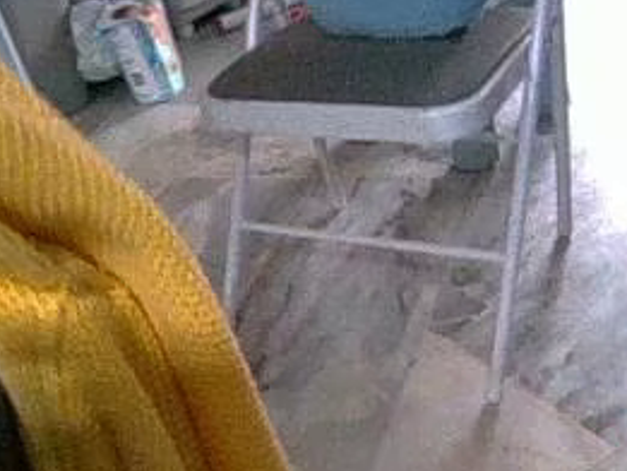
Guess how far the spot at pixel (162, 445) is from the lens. 85 mm.
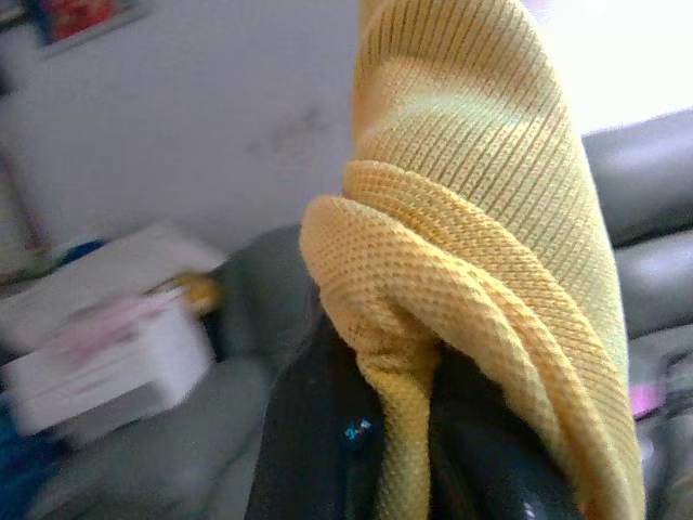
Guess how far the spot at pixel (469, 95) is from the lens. 79 mm.
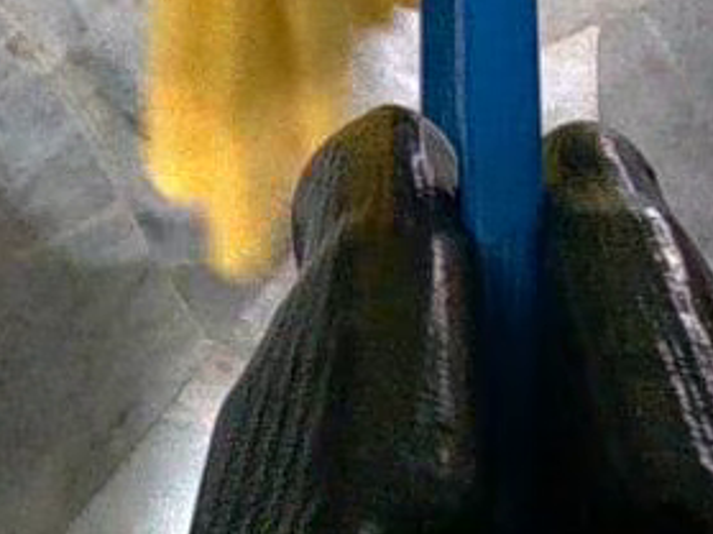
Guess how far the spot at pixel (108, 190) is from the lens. 799 mm.
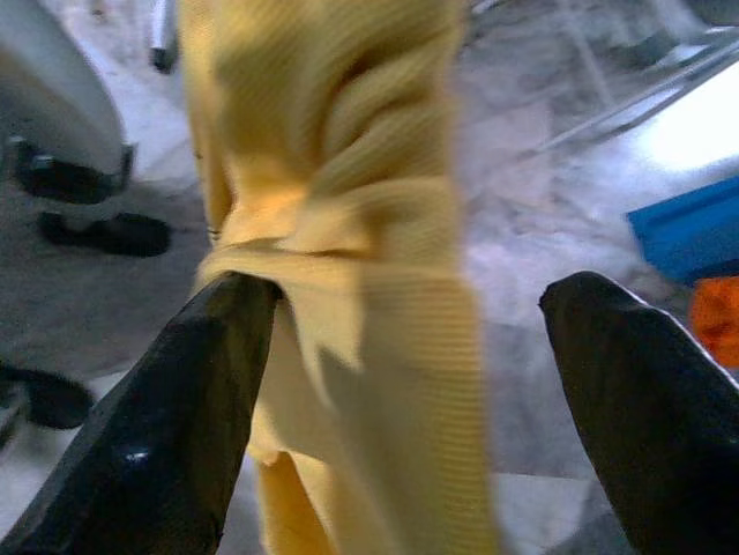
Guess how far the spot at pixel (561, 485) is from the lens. 896 mm.
